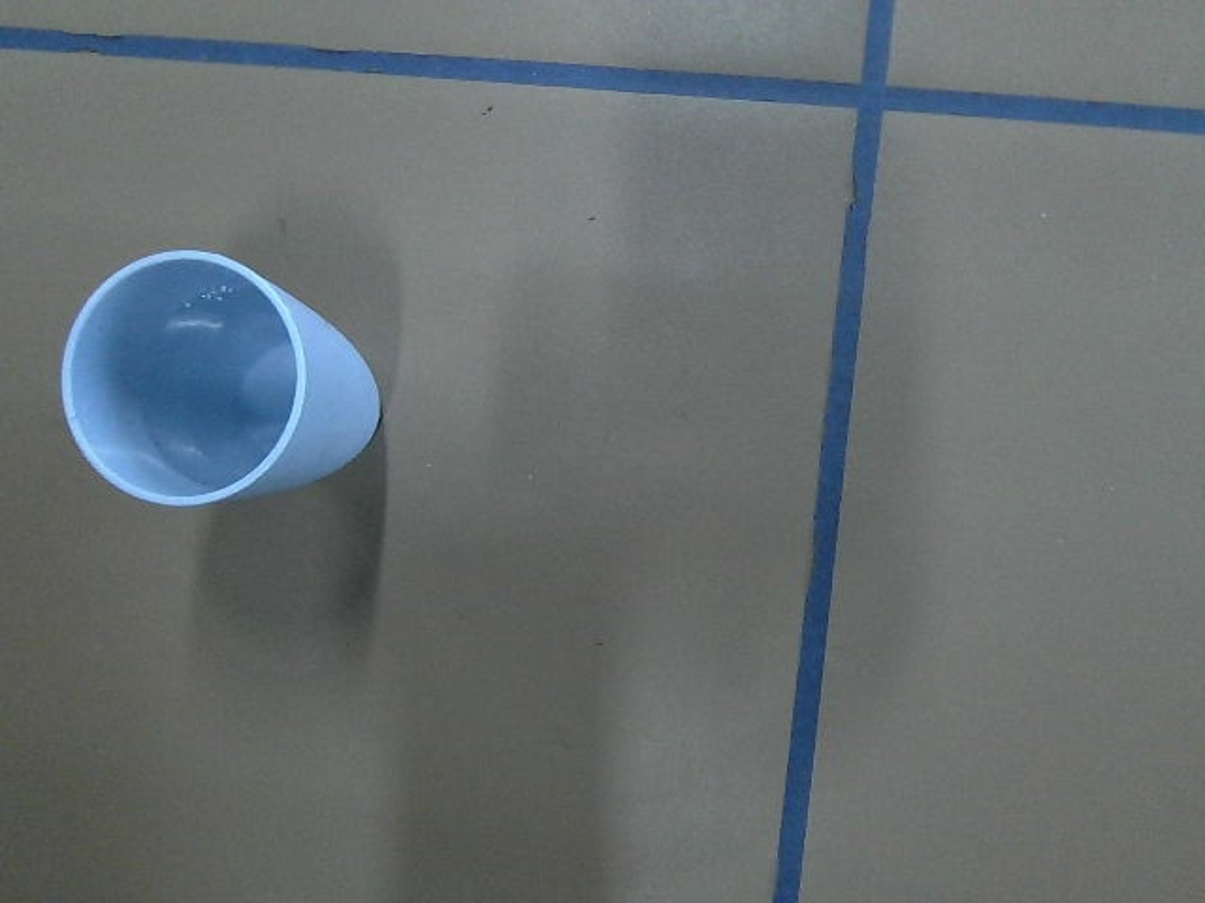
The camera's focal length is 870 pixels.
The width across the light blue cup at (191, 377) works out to 9.4 cm.
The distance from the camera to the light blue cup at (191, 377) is 32.4 cm.
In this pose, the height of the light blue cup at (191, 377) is 10.2 cm.
